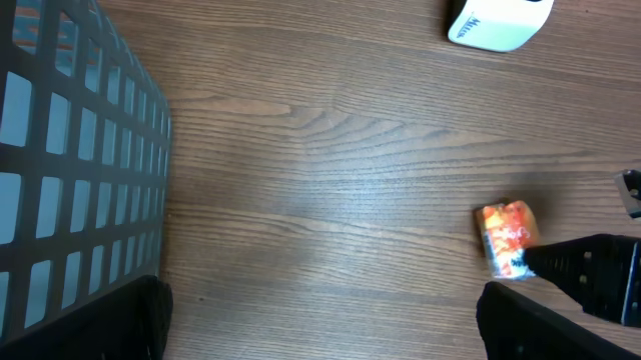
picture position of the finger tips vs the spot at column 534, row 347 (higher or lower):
higher
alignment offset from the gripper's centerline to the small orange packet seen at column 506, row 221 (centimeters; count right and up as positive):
(20.0, -12.1)
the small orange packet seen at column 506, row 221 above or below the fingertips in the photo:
above
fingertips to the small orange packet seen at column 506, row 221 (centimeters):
32.4
